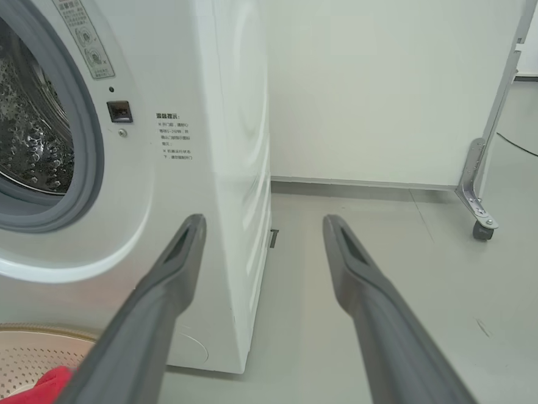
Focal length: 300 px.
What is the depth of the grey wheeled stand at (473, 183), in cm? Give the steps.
True size ≈ 25.8 cm
Opposite edges: (469, 149), (481, 240)
Size in pixels = √((481 − 469)² + (240 − 149)²) = 92 px
Distance from the camera = focal length × true size ÷ size in pixels = 300 × 25.8 ÷ 92 = 84.1 cm
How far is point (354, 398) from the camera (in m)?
0.481
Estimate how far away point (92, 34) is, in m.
0.253
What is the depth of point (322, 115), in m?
0.857
